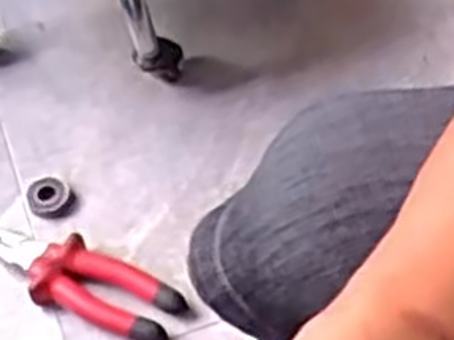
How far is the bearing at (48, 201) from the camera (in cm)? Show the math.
Endpoints: (25, 197), (77, 197)
Physical span: about 4.7 cm
Apparent span = 77 - 25 = 52 px
Focal length: about 1050 px
Distance from the camera = focal length * physical span / apparent span = 1050 * 4.7 / 52 = 94.9 cm
